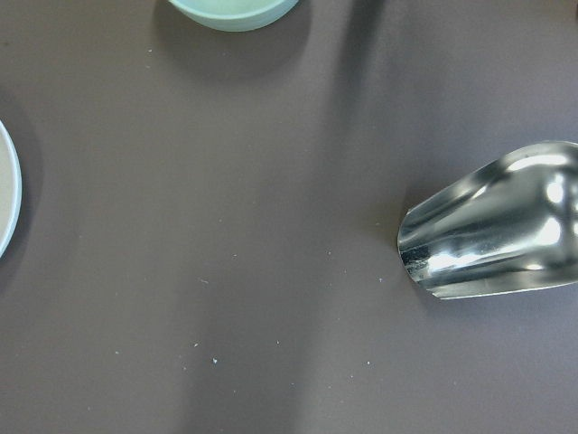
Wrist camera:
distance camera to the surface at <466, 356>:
312 mm
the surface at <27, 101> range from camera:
360 mm
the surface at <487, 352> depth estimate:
311 mm
